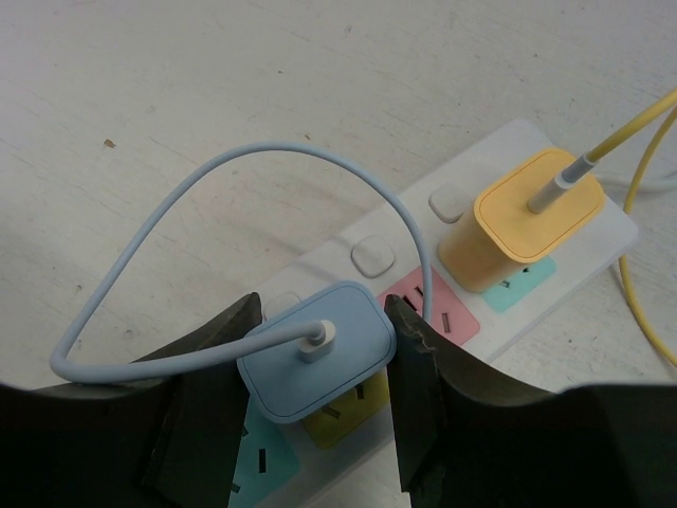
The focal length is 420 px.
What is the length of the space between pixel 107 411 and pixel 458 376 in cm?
6.0

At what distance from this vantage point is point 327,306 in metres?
0.120

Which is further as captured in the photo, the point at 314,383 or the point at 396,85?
the point at 396,85

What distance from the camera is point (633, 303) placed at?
18.1 centimetres

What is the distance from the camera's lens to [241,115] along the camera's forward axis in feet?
0.676

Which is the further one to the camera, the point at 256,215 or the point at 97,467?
the point at 256,215

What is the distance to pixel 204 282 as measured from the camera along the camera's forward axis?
18.0cm

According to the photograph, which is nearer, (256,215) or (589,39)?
(256,215)

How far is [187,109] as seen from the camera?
0.676ft

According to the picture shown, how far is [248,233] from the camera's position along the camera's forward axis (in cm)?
18.7

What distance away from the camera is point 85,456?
0.052 m

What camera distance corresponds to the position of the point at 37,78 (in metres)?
0.209

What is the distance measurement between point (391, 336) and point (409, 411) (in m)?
0.028

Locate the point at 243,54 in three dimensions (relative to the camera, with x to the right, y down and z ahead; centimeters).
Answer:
(-5.0, -10.9, 21.8)

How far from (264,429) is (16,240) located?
0.460 feet

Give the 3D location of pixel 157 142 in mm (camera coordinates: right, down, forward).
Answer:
(-88, -57, 200)

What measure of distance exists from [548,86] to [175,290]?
0.703 ft
